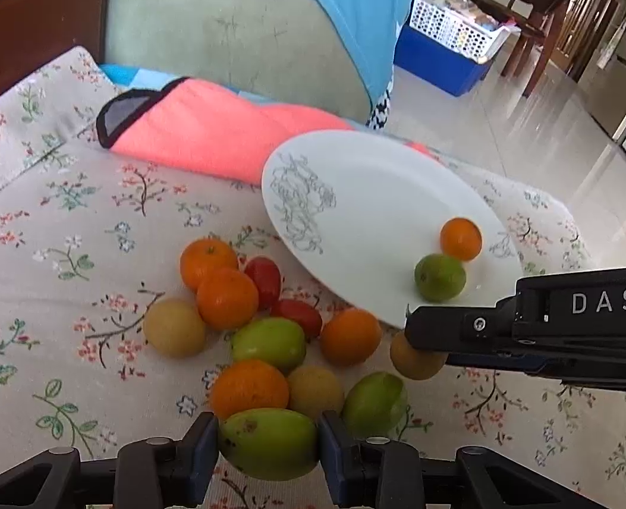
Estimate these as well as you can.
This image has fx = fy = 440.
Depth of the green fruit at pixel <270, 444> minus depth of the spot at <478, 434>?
-4.0 inches.
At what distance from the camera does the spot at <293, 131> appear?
14.0 inches.
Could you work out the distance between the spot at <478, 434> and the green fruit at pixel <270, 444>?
6.0 inches.
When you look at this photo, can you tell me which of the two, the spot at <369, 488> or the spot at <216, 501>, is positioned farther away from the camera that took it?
The spot at <216, 501>.
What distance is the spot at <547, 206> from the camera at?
18.1 inches.
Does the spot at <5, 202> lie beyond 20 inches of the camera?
No.
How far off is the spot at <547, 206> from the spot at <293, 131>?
12.0 inches.
